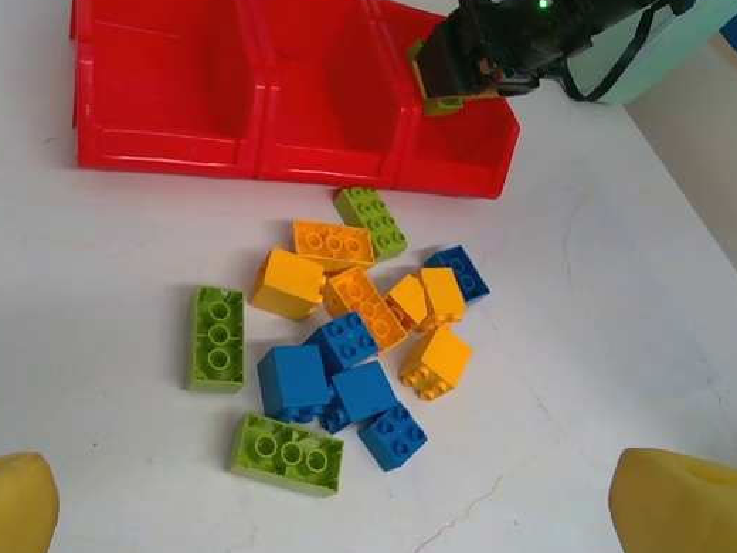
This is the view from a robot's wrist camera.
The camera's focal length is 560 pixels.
Query: Would the larger blue brick at (295, 387) have to move left to line up with the gripper?
Result: no
Query: From the gripper's fingertips, is the red three-compartment tray at (223, 67) at most 0.19 m away in a straight line?
Result: no
Query: To bring the red three-compartment tray at (223, 67) over to the larger blue brick at (295, 387), does the robot need to move it down or up in the image?
Result: down
